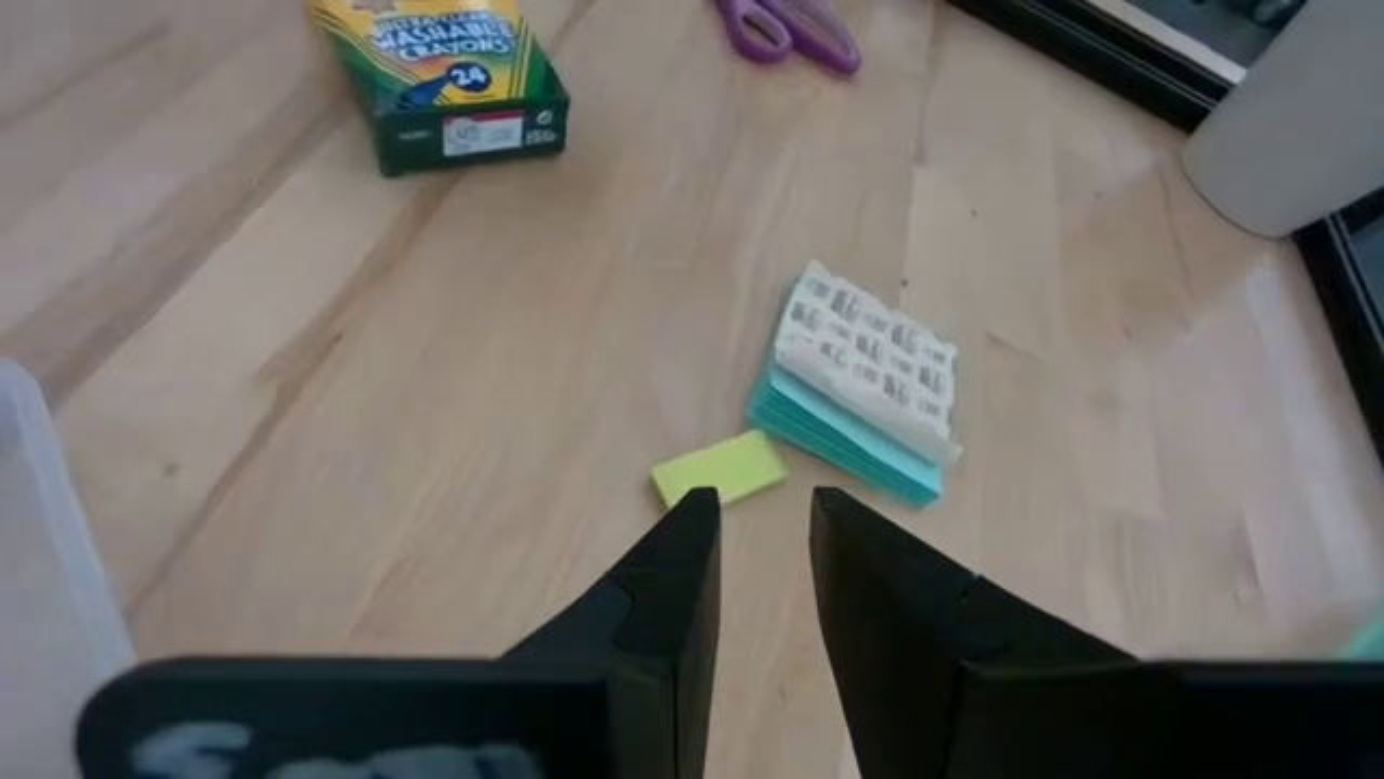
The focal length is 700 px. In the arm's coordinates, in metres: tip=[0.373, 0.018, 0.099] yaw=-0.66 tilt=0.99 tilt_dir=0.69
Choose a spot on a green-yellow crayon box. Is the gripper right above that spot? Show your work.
Green-yellow crayon box: at (463, 100)
Spot straight below the gripper: (608, 664)
Gap right in the image ≈ -0.073 m
Gap up in the image ≈ 0.177 m
Image right, in the arm's axes = (cos(yaw), sin(yaw)) = (cos(-0.66), sin(-0.66)) = (0.790, -0.613)
Image up, in the arm's axes = (-sin(yaw), cos(yaw)) = (0.613, 0.790)
Move = gap right * image right + gap up * image up = -0.073 * (0.790, -0.613) + 0.177 * (0.613, 0.790) = (0.051, 0.185) m
Goal = tip + move = (0.373, 0.018) + (0.051, 0.185) = (0.424, 0.203) m
Distance to move = sqrt(0.051^2 + 0.185^2) = 0.192 m
Lined up (within 0.02 m)? 0.192 >= 0.02, so no
